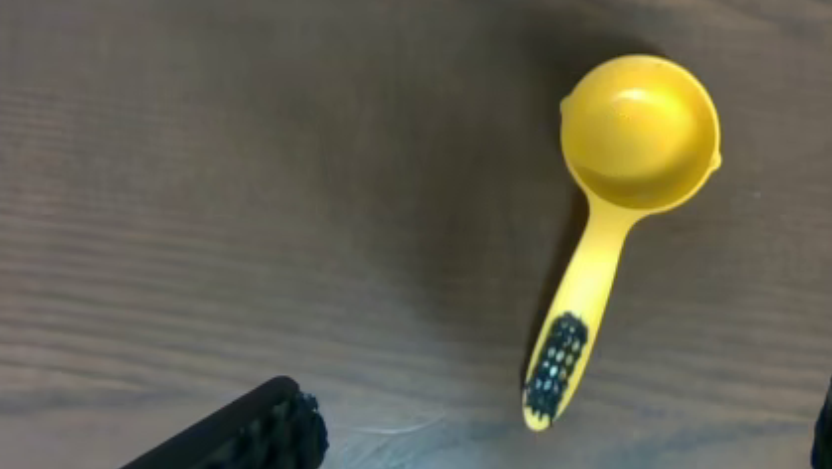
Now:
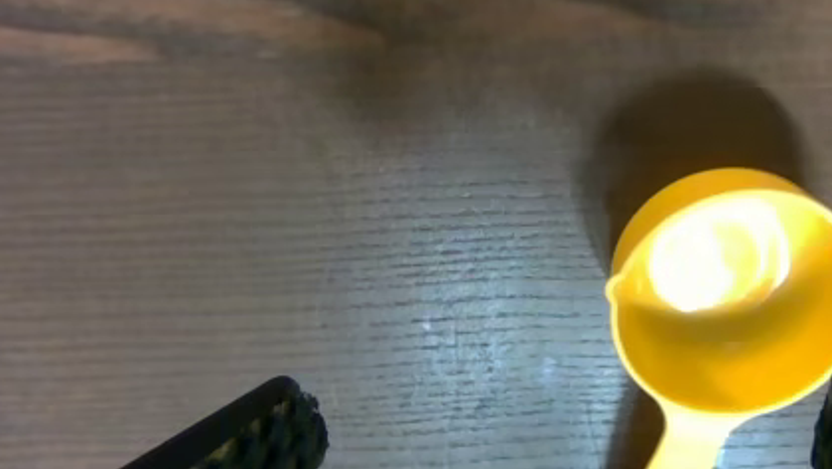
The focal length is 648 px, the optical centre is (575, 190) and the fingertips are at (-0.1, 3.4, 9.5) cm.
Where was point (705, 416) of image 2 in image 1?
[614, 205]
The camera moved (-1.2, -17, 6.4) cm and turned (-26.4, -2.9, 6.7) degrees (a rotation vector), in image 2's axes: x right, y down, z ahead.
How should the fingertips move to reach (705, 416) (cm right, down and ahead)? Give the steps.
Same point in image 1: (614, 205)
Lens distortion: small
Without the rotation = (614, 205) rotated by (26.4, 2.9, -6.7) degrees = (636, -121)
Shift in y = -121 - 416 = -537 px
Pixels from centre = -121 - 190 = -311 px
Depth = (focal length * move down - pixels from centre * move ahead) / shift = (648 * (-17) - (-311) * 6.4) / (-537) = (-11016 - (-1990.4)) / (-537) = -9025.6 / (-537) = 16.8 cm
Right of the camera = (x - centre x) * depth / focal length = (705 - 575) * 16.8 / 648 = 3.4 cm
Down from the camera = (y - centre y) * depth / focal length = (416 - 190) * 16.8 / 648 = 5.9 cm
From the fingertips = (right, down, depth) - fingertips = (3.4, 5.9, 16.8) - (-0.1, 3.4, 9.5) = (3.5, 2.5, 7.3) cm
Would closing now pinch that exact spot? no
